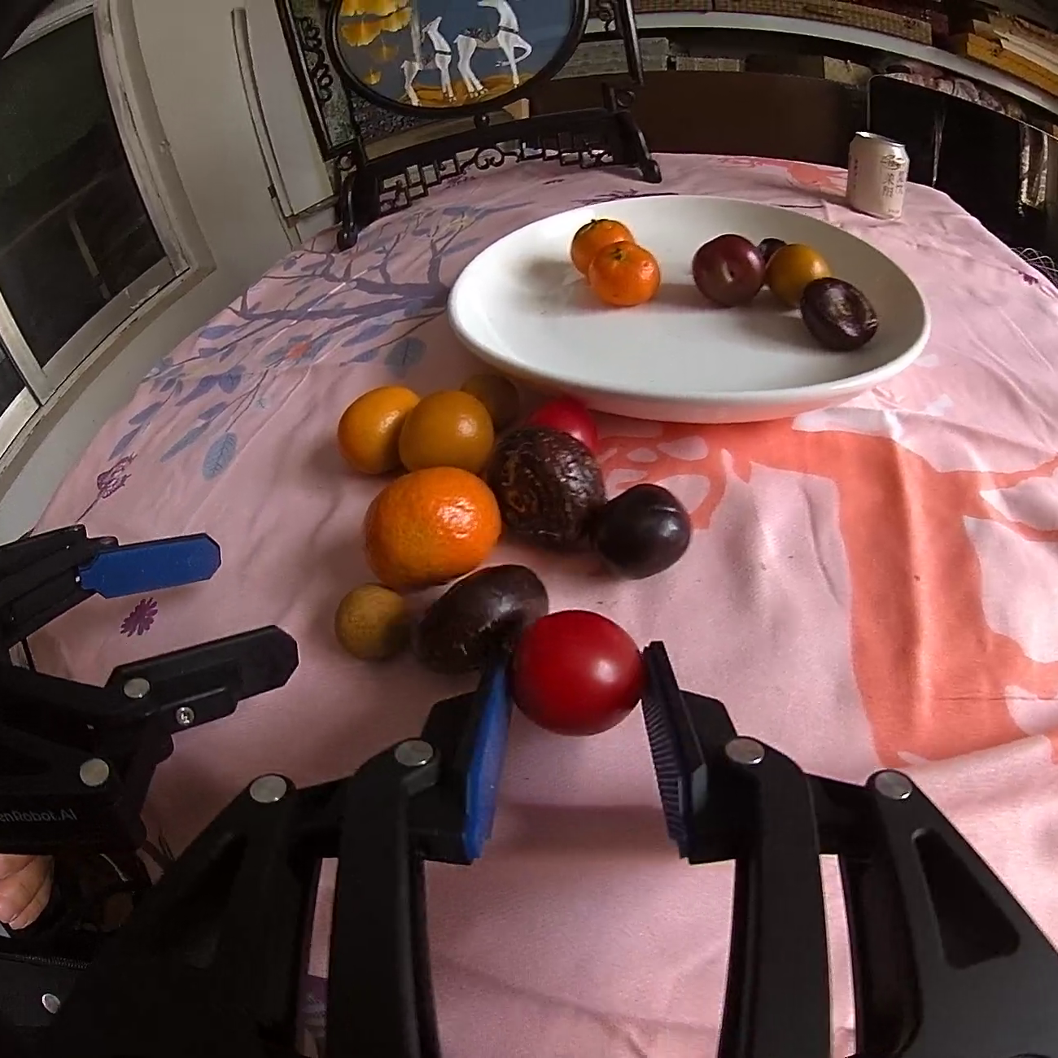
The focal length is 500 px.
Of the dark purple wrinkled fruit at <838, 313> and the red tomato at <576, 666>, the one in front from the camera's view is the red tomato.
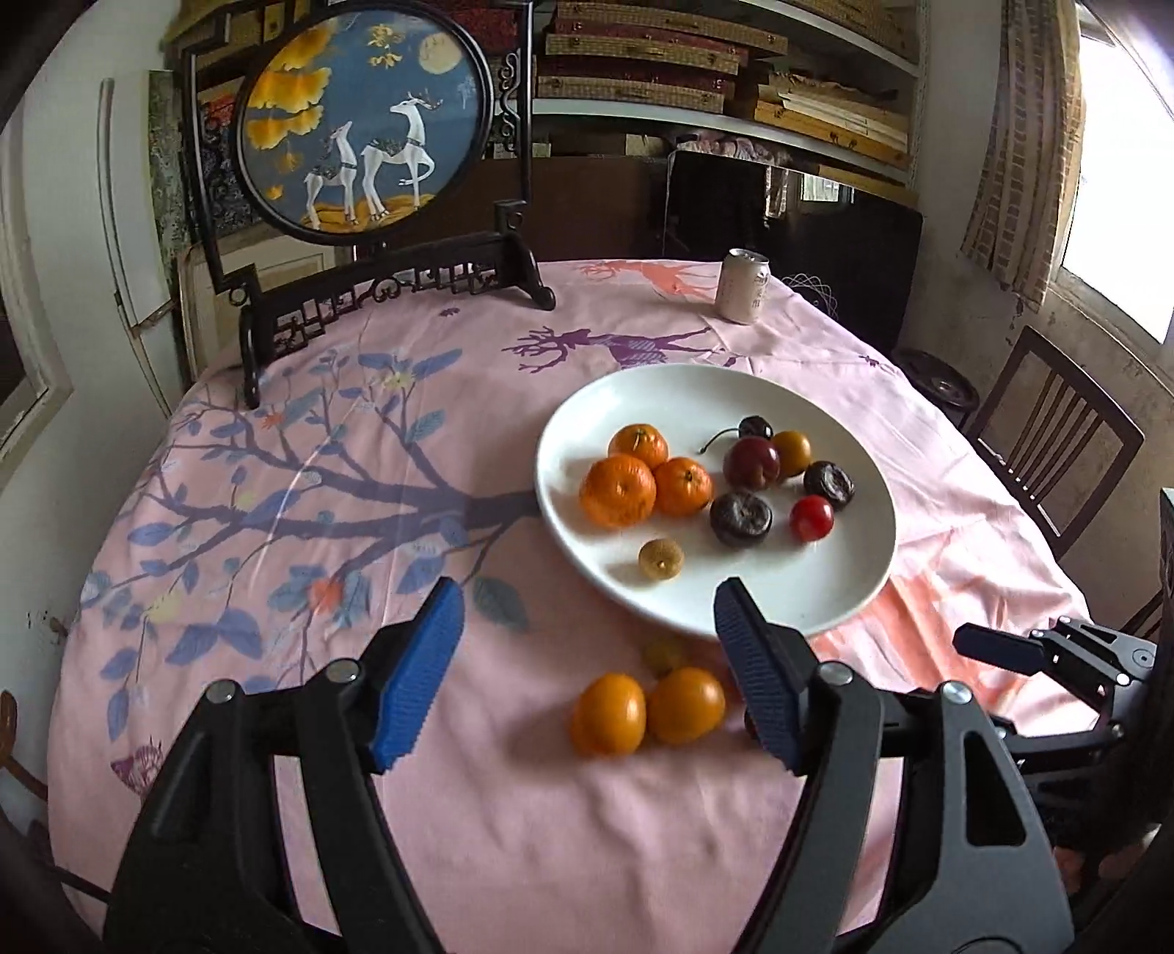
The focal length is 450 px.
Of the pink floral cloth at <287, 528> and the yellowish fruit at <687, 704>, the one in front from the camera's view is the yellowish fruit.
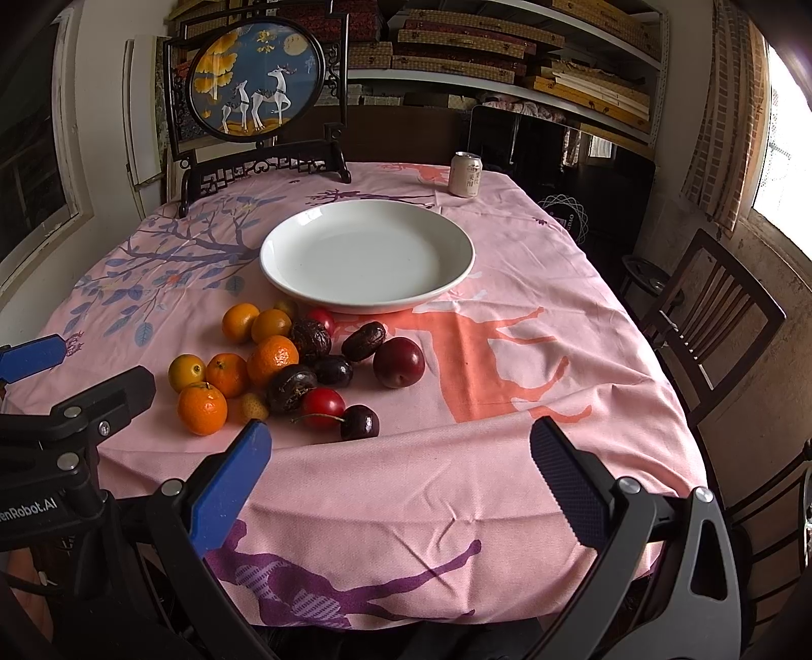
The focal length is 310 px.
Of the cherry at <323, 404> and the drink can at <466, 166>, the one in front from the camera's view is the cherry.
